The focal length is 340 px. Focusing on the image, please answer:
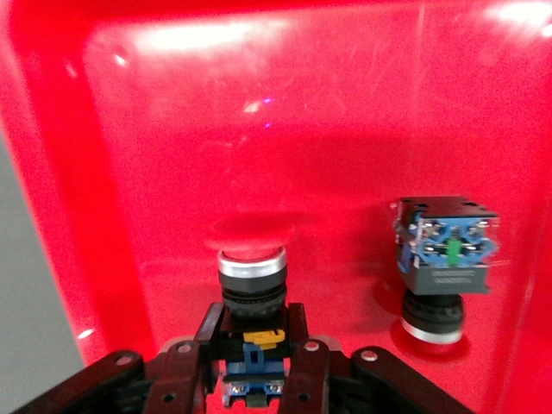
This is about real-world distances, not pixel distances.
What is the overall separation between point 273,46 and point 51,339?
208 millimetres

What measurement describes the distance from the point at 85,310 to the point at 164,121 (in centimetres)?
9.9

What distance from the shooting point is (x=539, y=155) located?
0.524 ft

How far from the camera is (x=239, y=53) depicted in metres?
0.144

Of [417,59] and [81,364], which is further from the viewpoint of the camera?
[81,364]

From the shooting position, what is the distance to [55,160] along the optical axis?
0.138m

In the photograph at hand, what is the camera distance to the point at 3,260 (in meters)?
0.180

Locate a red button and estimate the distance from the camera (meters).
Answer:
(252, 276), 0.132 meters

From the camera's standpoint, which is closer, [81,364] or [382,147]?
[382,147]

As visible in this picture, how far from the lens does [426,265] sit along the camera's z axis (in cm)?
15.0

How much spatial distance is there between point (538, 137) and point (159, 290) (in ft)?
0.682

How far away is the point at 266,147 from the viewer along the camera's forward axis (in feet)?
0.520

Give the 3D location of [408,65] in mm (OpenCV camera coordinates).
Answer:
(57, -63, 146)

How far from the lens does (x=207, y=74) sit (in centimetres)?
14.7

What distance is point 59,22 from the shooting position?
129mm

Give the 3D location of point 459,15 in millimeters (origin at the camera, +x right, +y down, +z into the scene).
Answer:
(76, -82, 139)

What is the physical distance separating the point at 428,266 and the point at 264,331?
0.257ft

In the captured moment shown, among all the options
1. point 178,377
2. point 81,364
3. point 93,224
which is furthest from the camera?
point 81,364
